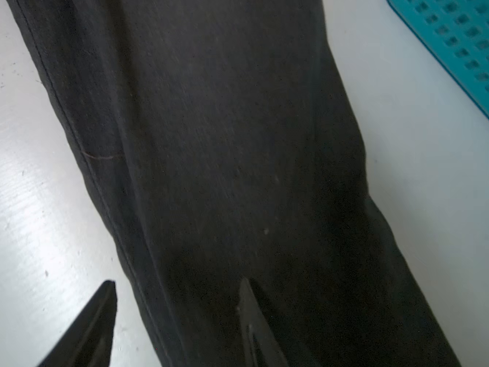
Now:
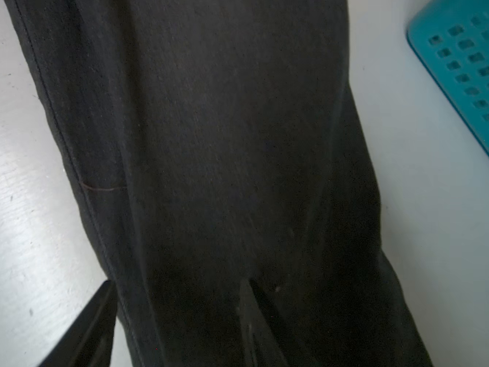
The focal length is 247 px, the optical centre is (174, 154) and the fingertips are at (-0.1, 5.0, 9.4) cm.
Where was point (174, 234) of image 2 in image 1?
[170, 191]
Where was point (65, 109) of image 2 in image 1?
[65, 88]
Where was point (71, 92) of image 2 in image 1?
[69, 74]
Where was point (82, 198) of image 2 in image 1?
[85, 166]
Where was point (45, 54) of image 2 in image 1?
[44, 40]
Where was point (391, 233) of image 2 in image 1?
[381, 185]
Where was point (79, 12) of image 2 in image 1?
[72, 1]
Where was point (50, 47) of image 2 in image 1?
[48, 34]
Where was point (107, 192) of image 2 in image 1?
[107, 160]
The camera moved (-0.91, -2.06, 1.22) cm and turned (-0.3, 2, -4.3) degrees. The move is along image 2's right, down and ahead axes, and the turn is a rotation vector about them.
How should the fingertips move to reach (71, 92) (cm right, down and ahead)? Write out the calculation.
Same point in image 1: (69, 74)
Lens distortion: small
Corrected for the turn = (69, 74) rotated by (0.3, -2, 4.3) degrees = (65, 63)
Shift in y = 63 - 92 = -29 px
Pixels from centre = 63 - 154 = -91 px
Depth = (focal length × move down - pixels from centre × move ahead) / shift = (247 × (-2.06) - (-91) × 1.22) / (-29) = (-508.82 - (-111.02)) / (-29) = -397.8 / (-29) = 13.7 cm
Right of the camera ≈ -5.8 cm
Down from the camera ≈ -3.2 cm
Offset = (right, down, depth) - fingertips = (-5.8, -3.2, 13.7) - (-0.1, 5.0, 9.4) = (-5.7, -8.2, 4.3) cm
Between the fingers? no
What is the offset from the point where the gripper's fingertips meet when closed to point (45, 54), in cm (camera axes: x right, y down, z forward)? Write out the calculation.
Same point in image 1: (44, 40)
Lens distortion: small, but non-square pixels can throw off triangulation
Estimated depth ≈ 14.5 cm
Right of the camera ≈ -7.7 cm
Down from the camera ≈ -5.5 cm
Offset = (right, down, depth) - fingertips = (-7.7, -5.5, 14.5) - (-0.1, 5.0, 9.4) = (-7.6, -10.5, 5.1) cm
Between the fingers? no
